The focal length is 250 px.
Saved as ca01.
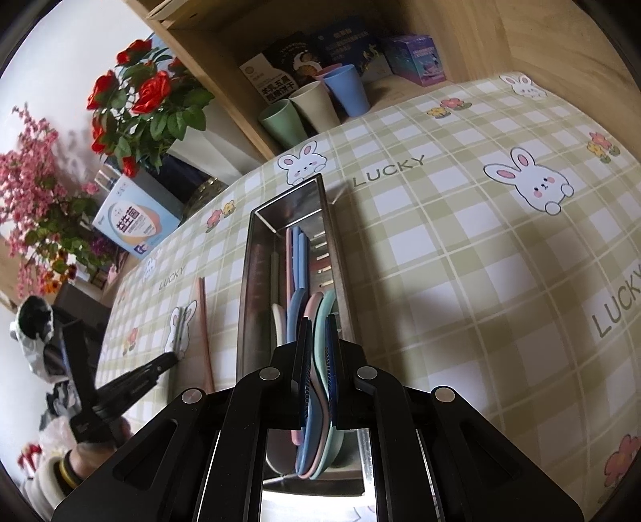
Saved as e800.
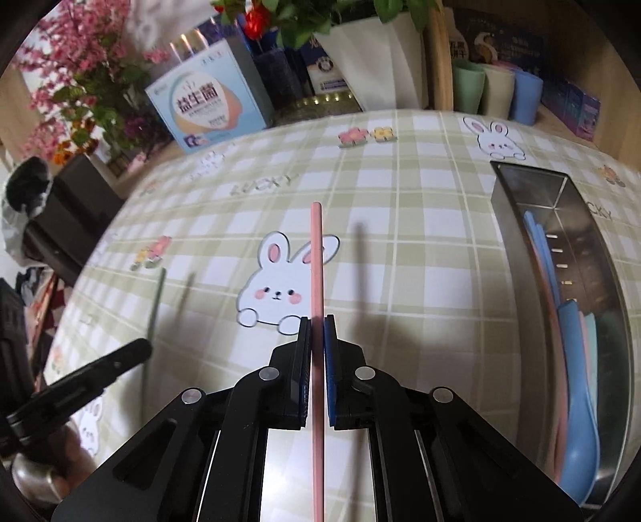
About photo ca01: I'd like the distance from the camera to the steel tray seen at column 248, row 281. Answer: The camera is 22.2 centimeters from the steel tray seen at column 248, row 281.
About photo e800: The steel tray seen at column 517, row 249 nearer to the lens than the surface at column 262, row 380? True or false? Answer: false
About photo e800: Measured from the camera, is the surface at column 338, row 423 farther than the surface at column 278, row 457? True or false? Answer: false
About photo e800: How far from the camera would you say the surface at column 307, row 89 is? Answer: The camera is 52.2 centimeters from the surface at column 307, row 89.
